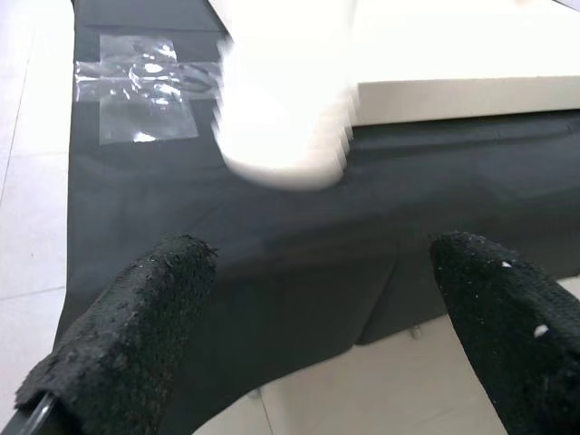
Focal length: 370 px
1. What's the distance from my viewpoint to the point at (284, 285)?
about 7.2 inches
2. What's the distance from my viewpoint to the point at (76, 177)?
about 7.4 inches
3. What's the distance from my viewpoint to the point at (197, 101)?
about 9.6 inches
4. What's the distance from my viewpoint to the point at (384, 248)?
about 7.5 inches
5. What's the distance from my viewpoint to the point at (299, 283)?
about 7.3 inches
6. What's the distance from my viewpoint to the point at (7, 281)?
about 36.7 inches
